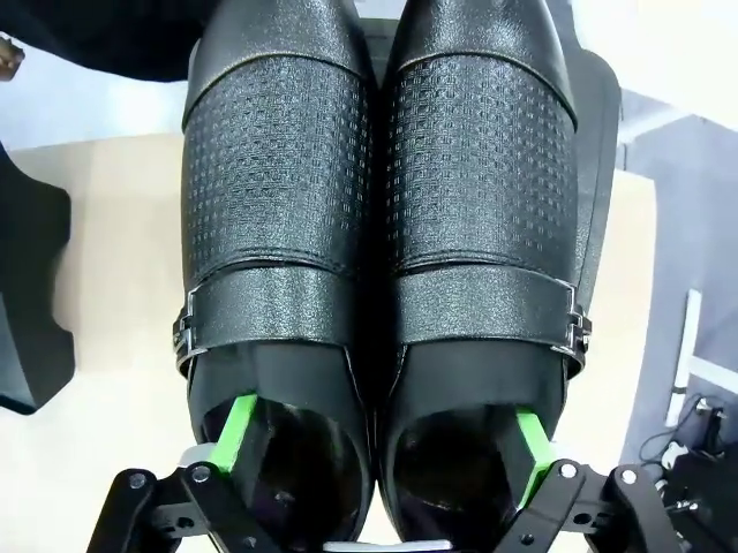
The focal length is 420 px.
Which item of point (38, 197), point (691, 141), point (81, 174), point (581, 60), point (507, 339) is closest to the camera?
point (507, 339)

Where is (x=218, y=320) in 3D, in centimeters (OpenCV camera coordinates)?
(-4.3, 1.0, 11.2)

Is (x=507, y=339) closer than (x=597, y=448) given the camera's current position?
Yes

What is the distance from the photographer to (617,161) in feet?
3.589

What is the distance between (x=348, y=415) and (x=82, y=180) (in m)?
0.329

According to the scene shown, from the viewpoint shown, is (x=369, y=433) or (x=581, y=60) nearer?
(x=369, y=433)

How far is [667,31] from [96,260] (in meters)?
0.544

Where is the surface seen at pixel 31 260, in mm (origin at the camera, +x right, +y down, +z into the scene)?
(-265, -19, 250)

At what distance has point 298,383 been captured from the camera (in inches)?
4.21

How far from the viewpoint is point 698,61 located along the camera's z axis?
10.16 inches

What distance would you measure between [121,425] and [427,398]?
1.058ft

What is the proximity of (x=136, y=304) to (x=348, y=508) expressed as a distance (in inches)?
10.30

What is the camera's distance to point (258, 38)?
11.3 centimetres

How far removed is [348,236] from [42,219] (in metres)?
0.294

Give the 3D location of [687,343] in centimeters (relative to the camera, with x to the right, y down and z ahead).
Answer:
(109.6, 20.4, 113.2)

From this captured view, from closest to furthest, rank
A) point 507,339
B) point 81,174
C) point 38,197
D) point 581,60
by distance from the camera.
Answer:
1. point 507,339
2. point 581,60
3. point 38,197
4. point 81,174

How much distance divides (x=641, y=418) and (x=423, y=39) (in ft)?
4.913

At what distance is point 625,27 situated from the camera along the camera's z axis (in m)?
0.260

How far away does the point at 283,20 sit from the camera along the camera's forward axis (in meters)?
0.114

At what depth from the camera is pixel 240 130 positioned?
0.375 feet

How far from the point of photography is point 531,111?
0.364 ft

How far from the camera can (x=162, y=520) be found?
0.265 ft

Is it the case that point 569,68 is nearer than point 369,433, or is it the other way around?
point 369,433
